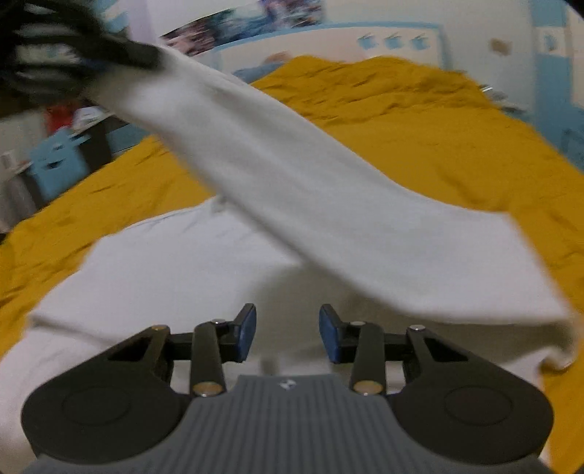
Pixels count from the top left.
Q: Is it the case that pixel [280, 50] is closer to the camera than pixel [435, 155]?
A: no
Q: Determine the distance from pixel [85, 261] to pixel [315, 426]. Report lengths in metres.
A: around 0.432 m
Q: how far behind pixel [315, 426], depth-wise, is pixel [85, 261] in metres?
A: around 0.291 m
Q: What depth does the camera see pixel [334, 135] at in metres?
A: around 0.584 m
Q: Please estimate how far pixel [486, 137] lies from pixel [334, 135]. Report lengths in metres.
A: around 0.375 m
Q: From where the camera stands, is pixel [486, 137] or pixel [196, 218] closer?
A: pixel [196, 218]
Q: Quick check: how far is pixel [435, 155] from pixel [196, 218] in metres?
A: around 0.411 m
